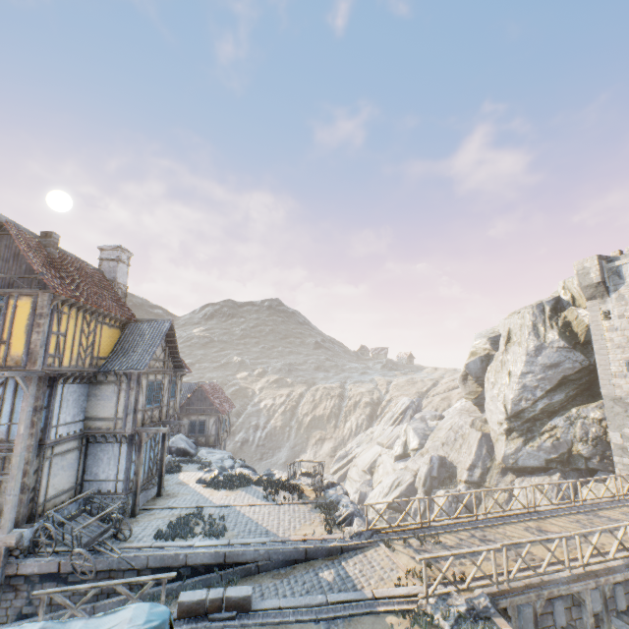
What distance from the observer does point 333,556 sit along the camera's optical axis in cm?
1244

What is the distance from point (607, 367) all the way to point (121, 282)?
32226mm

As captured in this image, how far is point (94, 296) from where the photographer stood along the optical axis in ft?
50.8

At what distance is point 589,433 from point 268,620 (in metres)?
25.5

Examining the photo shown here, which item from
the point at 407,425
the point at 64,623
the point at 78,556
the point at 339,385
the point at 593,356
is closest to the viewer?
the point at 64,623

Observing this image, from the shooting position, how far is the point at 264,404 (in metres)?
67.4

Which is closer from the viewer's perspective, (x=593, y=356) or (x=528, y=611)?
(x=528, y=611)

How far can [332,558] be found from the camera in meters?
12.3

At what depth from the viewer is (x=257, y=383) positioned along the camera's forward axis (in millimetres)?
79625

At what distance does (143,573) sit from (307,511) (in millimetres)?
7260

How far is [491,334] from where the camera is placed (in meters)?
35.9

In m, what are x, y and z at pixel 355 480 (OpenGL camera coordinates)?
(5.50, -22.33, -42.41)

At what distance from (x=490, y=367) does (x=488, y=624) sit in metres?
29.5

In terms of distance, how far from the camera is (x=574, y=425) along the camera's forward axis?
2358 cm

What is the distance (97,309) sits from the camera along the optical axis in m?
15.0

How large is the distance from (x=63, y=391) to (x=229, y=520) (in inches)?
378

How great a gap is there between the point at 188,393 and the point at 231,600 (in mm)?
26407

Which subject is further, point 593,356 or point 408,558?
point 593,356

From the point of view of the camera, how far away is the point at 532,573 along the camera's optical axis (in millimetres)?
10258

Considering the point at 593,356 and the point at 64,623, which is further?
the point at 593,356

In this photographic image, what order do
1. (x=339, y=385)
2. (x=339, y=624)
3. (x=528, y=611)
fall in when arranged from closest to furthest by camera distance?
(x=339, y=624)
(x=528, y=611)
(x=339, y=385)

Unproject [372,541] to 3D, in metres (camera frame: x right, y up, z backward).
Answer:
(2.38, -9.21, -12.79)

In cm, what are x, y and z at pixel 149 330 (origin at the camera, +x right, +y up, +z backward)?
(-935, -92, -1786)
